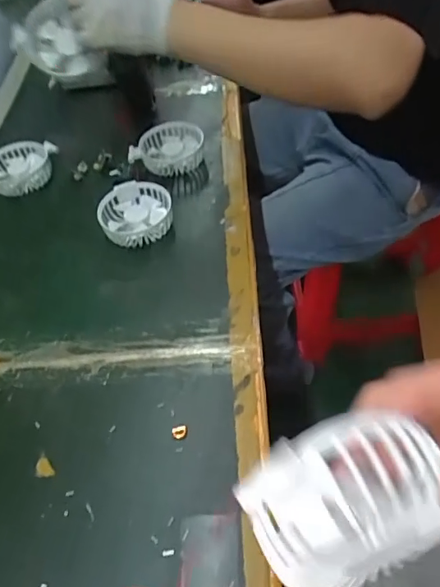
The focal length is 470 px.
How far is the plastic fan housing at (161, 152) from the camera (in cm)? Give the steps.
Opposite edges: (128, 149), (203, 149)
Actual span ~ 10.7 cm
Apparent span = 203 - 128 = 75 px
Depth = focal length * actual span / apparent span = 470 * 10.7 / 75 = 67.1 cm
